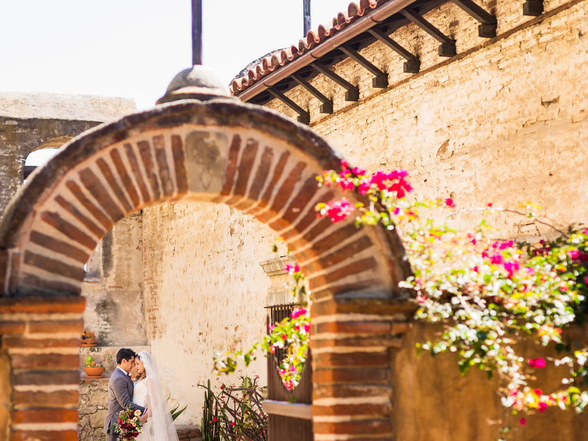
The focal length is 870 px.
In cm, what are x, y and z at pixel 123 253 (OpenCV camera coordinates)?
(-265, 52, 1341)

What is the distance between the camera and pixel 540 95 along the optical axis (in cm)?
666

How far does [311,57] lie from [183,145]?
4.50m

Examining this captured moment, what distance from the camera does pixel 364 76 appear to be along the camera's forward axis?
29.0 feet

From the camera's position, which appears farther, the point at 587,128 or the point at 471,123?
the point at 471,123

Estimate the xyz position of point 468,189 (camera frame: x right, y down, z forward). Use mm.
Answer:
(1471, -262, 7334)

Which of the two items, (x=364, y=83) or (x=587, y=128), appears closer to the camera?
(x=587, y=128)

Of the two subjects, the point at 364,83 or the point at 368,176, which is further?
the point at 364,83

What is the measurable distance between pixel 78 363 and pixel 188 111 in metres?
1.28

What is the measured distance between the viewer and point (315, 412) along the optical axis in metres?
4.37

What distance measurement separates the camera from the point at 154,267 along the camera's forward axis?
13.2 m

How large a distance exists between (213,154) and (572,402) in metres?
2.13

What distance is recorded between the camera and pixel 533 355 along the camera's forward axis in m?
4.47

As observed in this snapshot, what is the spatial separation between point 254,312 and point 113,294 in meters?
3.73

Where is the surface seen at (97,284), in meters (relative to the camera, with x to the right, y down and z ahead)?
(-3.00, 0.98, 13.16)

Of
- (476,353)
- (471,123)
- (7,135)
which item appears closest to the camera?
(476,353)

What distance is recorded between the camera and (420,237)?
448 cm

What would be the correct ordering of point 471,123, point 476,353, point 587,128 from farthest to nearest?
point 471,123 → point 587,128 → point 476,353

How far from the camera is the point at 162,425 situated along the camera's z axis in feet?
32.7

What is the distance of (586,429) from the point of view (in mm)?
4463

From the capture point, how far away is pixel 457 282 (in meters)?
4.33

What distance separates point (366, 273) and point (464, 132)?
347cm

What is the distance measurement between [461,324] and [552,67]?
313 centimetres
